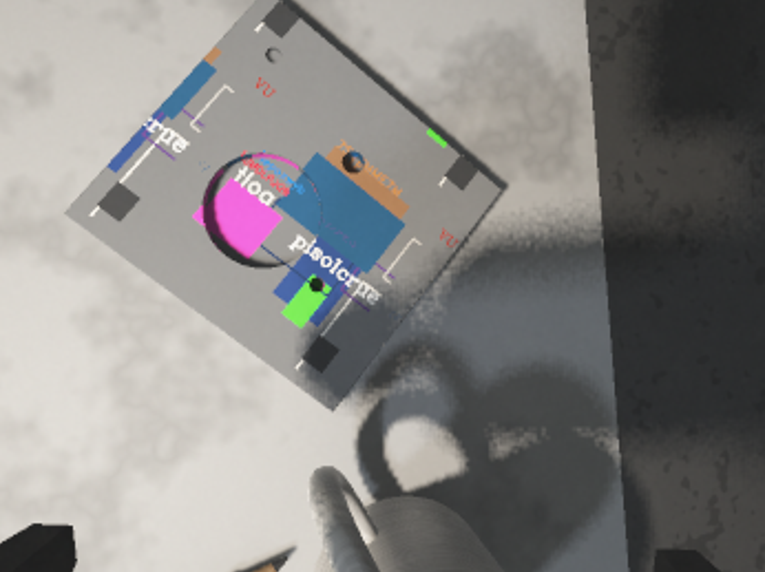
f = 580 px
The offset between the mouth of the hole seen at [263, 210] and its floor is 0.008 meters.
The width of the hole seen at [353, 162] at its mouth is 0.009 meters.
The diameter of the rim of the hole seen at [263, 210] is 0.042 meters.
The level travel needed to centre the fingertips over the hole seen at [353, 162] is 0.096 meters.
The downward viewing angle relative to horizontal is 81 deg.
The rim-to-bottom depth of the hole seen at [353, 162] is 0.009 meters.
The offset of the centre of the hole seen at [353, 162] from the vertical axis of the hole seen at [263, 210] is 0.038 meters.
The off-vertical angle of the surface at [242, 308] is 90 deg.
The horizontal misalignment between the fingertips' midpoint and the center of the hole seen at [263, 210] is 0.080 meters.
